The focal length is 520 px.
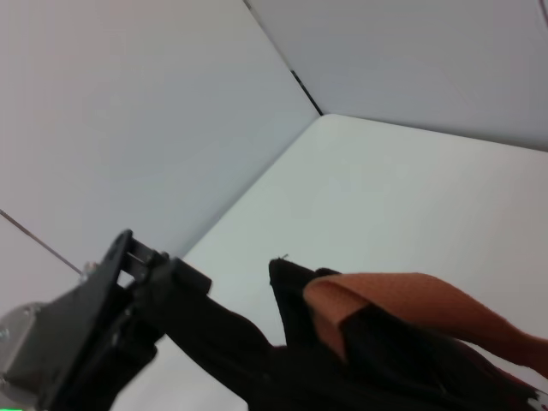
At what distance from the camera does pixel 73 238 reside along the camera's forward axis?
0.657 metres

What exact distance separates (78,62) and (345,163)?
33.8cm

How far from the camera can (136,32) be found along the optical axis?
24.71 inches

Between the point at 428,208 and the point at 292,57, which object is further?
the point at 292,57

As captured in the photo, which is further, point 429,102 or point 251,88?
point 251,88

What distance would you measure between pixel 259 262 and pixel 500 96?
1.026 ft

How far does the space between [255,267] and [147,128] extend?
228mm

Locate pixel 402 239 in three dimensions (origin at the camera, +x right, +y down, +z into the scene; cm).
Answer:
(11.9, 3.1, 50.4)

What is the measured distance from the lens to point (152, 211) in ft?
2.297

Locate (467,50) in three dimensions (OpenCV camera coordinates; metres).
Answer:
(0.165, -0.137, 0.459)

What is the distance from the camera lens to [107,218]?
0.672m

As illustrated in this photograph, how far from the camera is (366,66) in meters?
0.595

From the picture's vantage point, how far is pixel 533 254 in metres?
0.412

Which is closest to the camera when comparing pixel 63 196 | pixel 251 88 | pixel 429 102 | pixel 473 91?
pixel 473 91

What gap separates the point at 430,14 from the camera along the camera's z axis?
461 millimetres

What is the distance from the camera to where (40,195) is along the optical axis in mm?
624

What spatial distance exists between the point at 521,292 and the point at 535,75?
0.576 feet

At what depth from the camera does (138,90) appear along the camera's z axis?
25.47 inches

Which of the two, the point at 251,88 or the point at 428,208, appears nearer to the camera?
the point at 428,208

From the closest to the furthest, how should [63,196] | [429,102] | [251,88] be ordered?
[429,102], [63,196], [251,88]

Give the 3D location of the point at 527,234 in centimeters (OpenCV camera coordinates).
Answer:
(20.2, 2.2, 42.8)

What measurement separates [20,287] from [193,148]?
275mm

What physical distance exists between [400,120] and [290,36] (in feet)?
0.583
